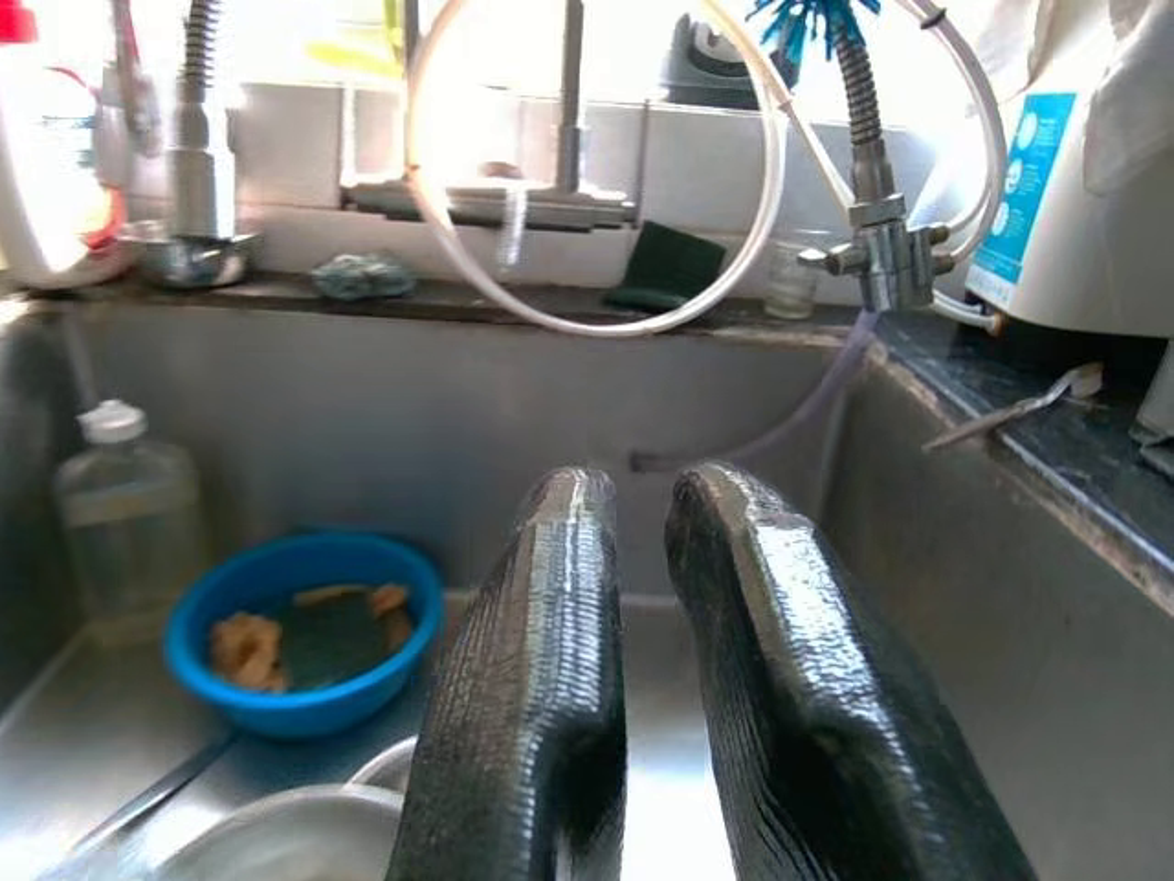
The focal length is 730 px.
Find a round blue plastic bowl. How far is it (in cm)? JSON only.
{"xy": [283, 568], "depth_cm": 49.9}
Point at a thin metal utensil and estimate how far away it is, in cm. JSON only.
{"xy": [1083, 384], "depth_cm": 37.3}
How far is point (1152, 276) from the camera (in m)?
0.371
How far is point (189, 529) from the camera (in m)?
0.477
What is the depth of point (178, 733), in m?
0.416
